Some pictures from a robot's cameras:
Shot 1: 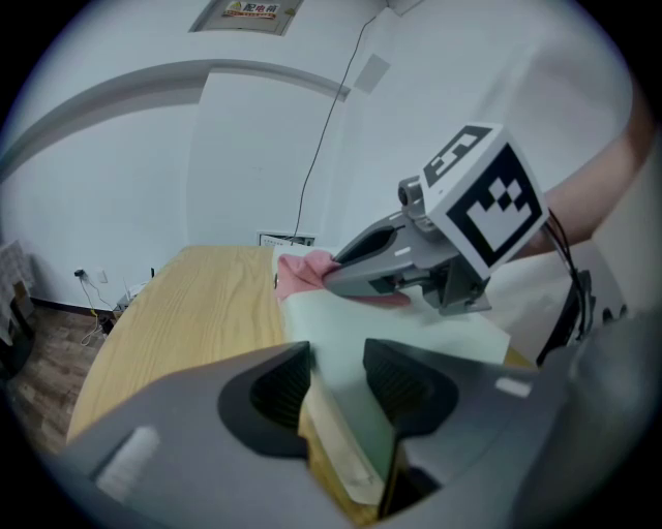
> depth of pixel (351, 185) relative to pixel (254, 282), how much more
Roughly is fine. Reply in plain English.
Estimated 46 centimeters.
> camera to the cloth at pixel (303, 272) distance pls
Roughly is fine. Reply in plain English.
Roughly 17 centimeters from the viewpoint.
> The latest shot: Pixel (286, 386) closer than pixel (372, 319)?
Yes.
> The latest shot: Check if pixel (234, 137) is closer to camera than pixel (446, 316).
No.
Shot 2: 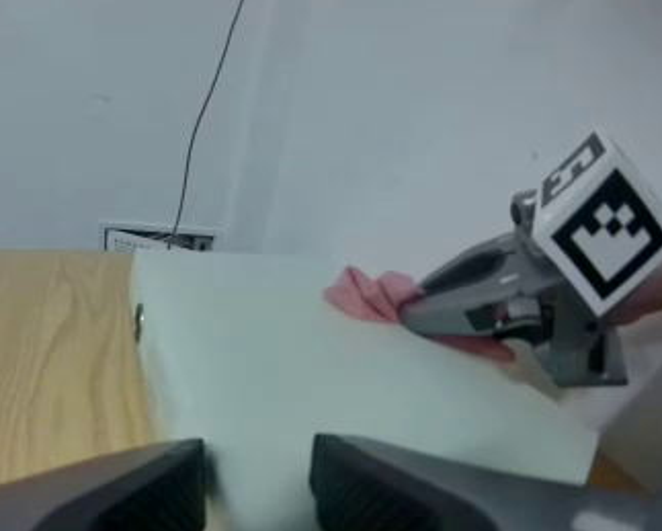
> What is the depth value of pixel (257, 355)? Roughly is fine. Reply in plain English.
It's about 16 centimeters away.
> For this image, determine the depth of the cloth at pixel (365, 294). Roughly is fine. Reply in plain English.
Around 26 centimeters.
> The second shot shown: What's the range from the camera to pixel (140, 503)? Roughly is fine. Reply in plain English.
Looks like 5 centimeters.
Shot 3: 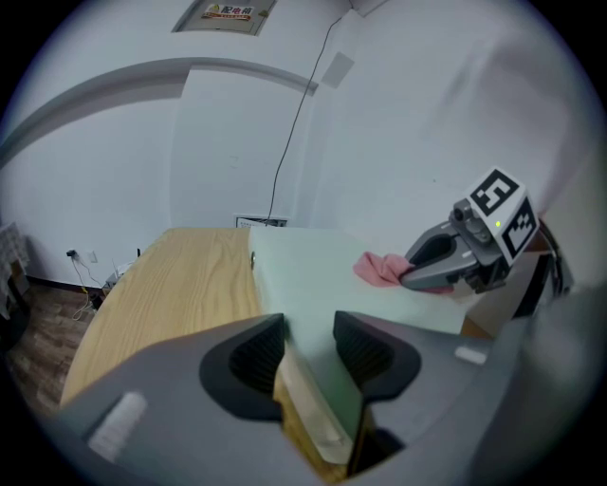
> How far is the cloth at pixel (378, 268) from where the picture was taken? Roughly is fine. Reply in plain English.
Roughly 18 centimeters from the viewpoint.
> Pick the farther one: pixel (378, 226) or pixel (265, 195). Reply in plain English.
Pixel (265, 195) lies farther out.
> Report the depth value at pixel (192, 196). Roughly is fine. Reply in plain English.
Depth: 59 centimeters.
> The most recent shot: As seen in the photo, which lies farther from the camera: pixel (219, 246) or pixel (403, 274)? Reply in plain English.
pixel (219, 246)
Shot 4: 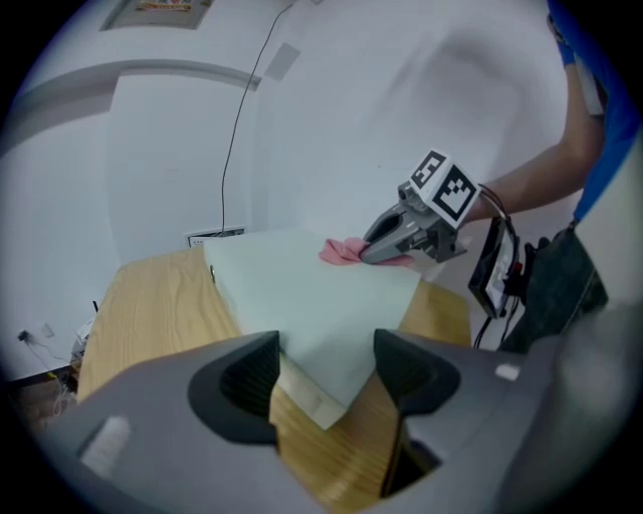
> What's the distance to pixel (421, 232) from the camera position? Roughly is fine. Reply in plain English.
Its depth is about 19 centimeters.
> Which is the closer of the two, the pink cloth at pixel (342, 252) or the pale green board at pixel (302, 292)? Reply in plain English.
That's the pale green board.
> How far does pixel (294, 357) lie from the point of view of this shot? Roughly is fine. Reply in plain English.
It's 9 centimeters away.
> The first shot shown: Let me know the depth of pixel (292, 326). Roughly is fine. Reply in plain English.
The camera is 14 centimeters from pixel (292, 326).
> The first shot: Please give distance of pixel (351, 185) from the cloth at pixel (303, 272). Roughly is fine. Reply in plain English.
Roughly 69 centimeters.
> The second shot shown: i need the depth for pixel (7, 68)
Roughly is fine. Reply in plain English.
Around 36 centimeters.
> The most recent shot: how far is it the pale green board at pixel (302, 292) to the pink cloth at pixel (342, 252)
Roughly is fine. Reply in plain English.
Somewhere around 11 centimeters.
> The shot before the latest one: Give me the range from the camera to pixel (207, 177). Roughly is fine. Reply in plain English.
Close to 58 centimeters.
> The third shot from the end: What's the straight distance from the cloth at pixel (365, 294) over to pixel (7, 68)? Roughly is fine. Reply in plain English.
I'd say 81 centimeters.
